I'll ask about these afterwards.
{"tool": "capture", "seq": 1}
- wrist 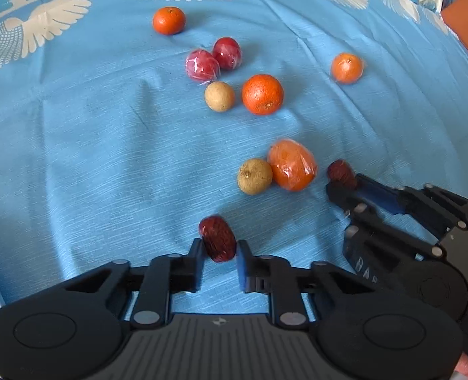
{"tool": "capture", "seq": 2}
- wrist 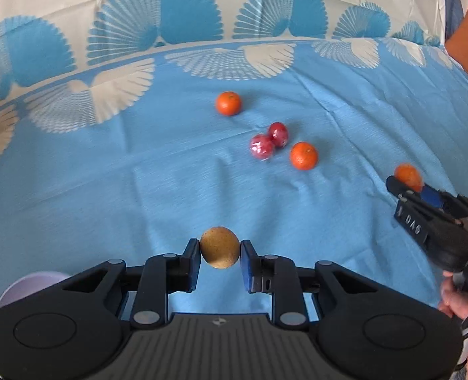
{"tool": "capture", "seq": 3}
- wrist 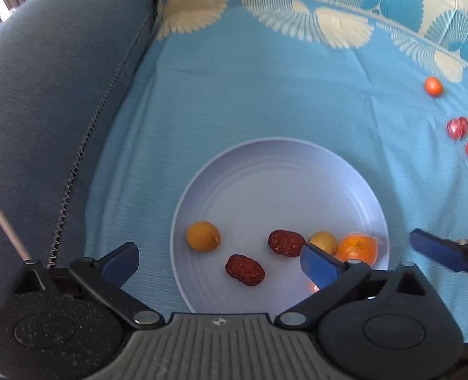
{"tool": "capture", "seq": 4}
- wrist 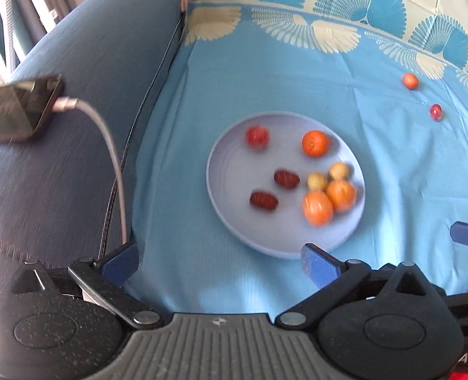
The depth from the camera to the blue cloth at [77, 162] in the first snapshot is 17.3 centimetres.
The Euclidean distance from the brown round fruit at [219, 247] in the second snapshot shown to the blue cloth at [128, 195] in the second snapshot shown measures 19.0 centimetres.
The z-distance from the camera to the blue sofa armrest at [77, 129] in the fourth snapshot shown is 19.3 centimetres.
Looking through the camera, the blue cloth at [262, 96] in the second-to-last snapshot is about 29.4 centimetres away.
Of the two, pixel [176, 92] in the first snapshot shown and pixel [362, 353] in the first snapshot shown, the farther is pixel [176, 92] in the first snapshot shown.
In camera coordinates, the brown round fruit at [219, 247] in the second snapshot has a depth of 13.8 centimetres.
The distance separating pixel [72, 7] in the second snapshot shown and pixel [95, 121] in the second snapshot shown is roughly 22.6 centimetres.
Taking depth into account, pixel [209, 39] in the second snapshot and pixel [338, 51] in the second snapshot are 31.4 centimetres apart.
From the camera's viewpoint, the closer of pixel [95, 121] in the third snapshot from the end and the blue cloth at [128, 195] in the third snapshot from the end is the blue cloth at [128, 195] in the third snapshot from the end.
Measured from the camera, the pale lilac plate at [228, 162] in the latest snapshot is 30.6 centimetres away.
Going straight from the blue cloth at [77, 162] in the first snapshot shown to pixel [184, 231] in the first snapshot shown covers 10.5 centimetres.
